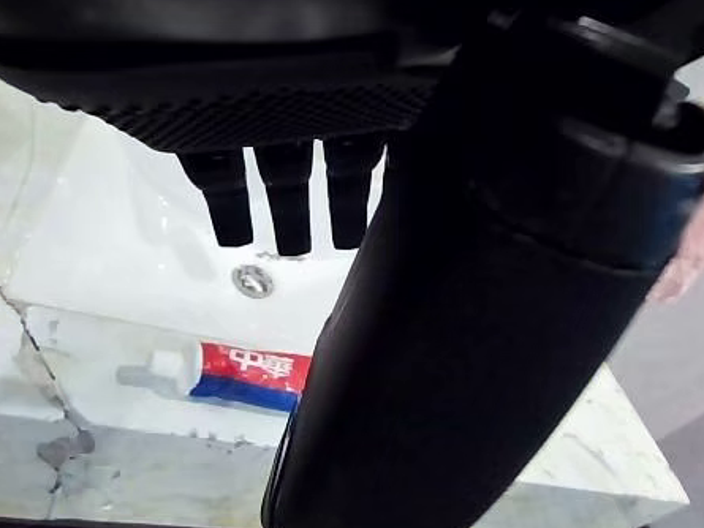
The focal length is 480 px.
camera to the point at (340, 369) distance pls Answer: In this image, the depth of the point at (340, 369) is roughly 0.065 m.
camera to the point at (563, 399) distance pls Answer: In this image, the depth of the point at (563, 399) is roughly 0.059 m.
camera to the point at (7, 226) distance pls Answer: In this image, the depth of the point at (7, 226) is roughly 0.343 m.
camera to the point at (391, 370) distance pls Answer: In this image, the depth of the point at (391, 370) is roughly 0.061 m.
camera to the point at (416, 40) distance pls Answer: In this image, the depth of the point at (416, 40) is roughly 0.057 m.
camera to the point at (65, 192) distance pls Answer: In this image, the depth of the point at (65, 192) is roughly 0.396 m.
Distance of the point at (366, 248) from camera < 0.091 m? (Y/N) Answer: Y
